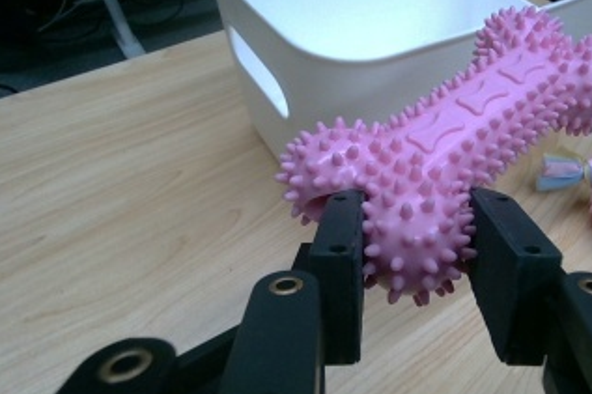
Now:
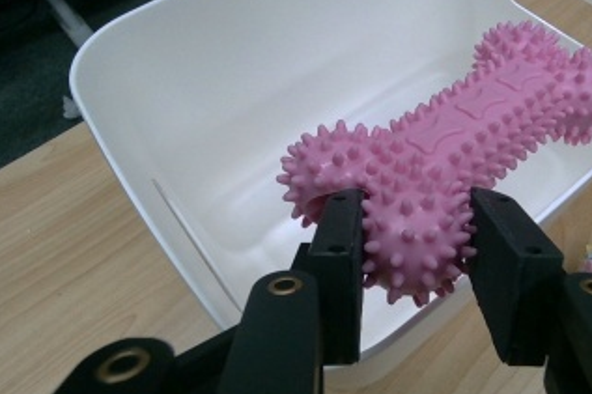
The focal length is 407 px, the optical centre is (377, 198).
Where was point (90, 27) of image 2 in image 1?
[142, 46]
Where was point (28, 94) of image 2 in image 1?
hidden
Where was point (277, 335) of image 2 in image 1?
on the gripper
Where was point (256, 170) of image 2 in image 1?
hidden
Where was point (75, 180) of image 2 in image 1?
[148, 84]
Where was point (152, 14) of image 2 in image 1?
out of view
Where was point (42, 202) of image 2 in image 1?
[120, 94]
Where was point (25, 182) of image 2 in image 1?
[109, 81]
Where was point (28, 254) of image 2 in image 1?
[106, 124]
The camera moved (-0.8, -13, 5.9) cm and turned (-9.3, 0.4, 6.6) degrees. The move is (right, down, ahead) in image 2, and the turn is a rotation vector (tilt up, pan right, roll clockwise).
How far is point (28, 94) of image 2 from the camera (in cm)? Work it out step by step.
Match in image 1: hidden, so can't triangulate
Depth ≈ 122.1 cm
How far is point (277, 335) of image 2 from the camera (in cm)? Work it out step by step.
Match in image 1: it moves with the camera, so can't triangulate
Depth ≈ 5.7 cm
